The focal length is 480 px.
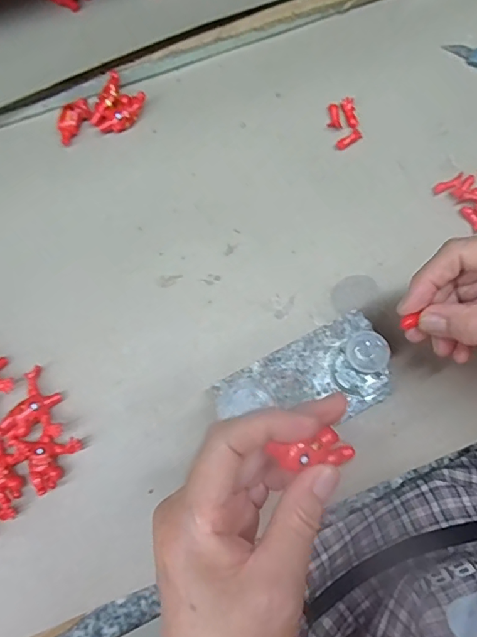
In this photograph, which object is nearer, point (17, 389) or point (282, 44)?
point (17, 389)

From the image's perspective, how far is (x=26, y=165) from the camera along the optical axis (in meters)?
0.376

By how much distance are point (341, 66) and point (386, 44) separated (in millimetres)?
43

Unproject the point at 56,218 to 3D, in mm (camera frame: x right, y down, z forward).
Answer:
(-138, -75, 365)

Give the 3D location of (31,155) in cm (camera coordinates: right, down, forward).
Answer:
(-16.2, -12.7, 37.7)

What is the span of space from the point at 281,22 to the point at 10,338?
0.325m

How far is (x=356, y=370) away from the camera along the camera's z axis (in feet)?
1.027

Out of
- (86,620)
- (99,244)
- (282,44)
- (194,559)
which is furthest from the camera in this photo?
(282,44)

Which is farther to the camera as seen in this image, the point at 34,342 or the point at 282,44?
the point at 282,44

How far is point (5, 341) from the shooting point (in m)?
0.342

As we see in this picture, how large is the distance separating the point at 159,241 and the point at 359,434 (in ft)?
0.644

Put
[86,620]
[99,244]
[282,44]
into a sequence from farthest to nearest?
1. [282,44]
2. [99,244]
3. [86,620]

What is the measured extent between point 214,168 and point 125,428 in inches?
8.07

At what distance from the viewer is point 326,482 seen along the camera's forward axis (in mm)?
212

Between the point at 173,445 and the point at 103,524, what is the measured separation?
0.067m

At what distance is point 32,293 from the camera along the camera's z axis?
0.351 m

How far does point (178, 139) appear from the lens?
0.381 meters

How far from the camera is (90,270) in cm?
35.3

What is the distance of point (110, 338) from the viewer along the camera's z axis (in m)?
0.338

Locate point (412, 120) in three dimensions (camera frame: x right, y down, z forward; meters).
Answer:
(0.134, -0.153, 0.373)

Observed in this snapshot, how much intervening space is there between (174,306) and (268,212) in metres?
0.100

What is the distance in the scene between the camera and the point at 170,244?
35.5cm

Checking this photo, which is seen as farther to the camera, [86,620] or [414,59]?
[414,59]
